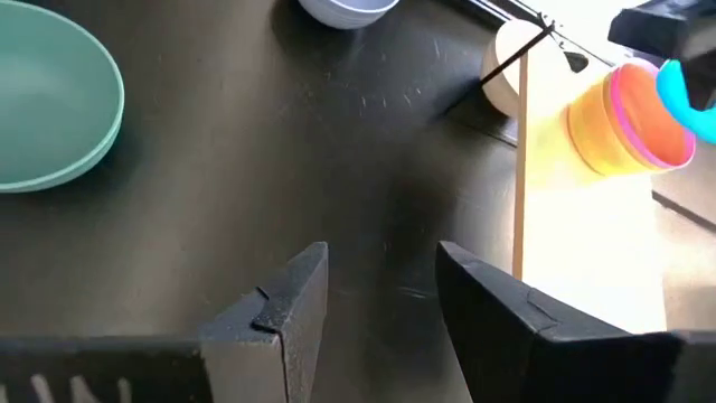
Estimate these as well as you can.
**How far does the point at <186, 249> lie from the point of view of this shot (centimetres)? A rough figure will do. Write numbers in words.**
thirty-four centimetres

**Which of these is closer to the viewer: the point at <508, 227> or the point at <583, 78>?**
the point at <583, 78>

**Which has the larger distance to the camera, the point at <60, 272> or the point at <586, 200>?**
the point at <586, 200>

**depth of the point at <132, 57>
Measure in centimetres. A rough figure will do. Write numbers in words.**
thirty-seven centimetres

